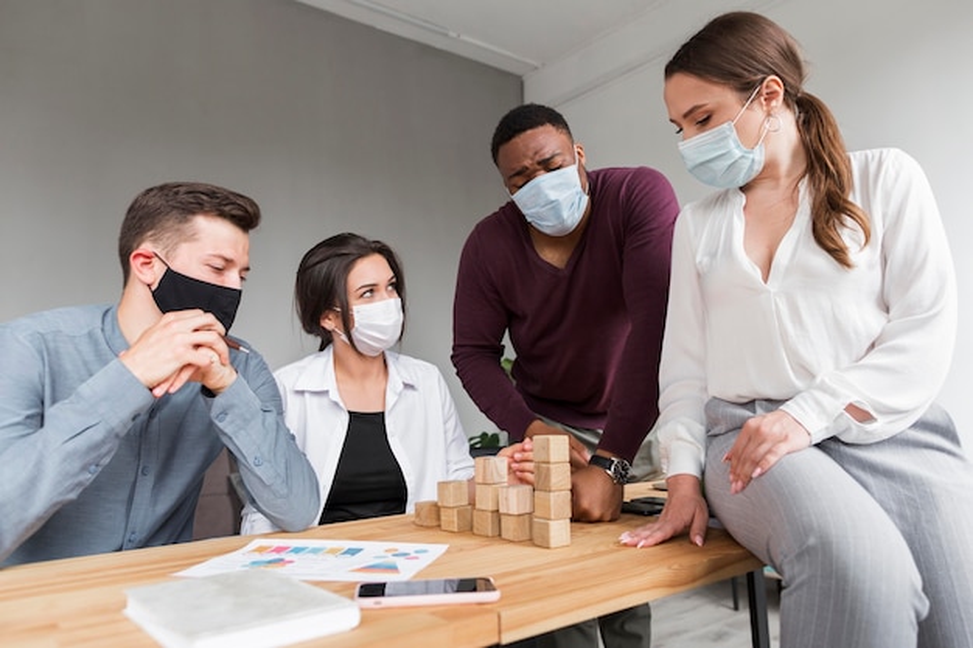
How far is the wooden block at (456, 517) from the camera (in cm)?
118.1
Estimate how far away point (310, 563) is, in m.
0.972
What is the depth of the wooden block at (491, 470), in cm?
114.6
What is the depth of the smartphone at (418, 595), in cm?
75.3
